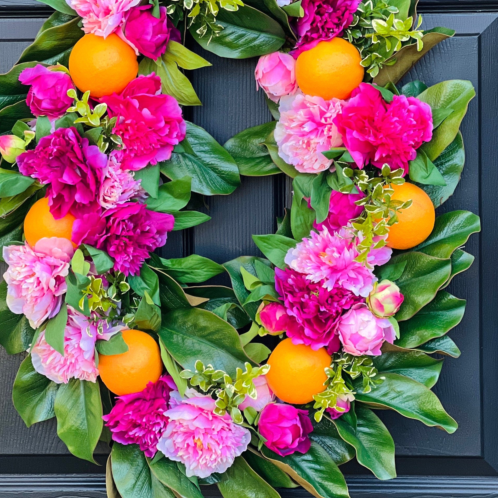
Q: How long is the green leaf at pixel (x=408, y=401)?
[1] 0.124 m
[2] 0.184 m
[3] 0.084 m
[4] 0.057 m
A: 1
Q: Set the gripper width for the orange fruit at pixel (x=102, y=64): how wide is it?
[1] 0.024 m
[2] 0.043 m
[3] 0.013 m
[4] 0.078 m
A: 4
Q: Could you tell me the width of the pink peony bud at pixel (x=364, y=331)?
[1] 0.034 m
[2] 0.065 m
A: 2
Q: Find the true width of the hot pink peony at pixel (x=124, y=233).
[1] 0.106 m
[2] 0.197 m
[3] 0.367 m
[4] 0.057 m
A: 1
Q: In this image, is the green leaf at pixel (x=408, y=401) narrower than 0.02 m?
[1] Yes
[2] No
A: 2
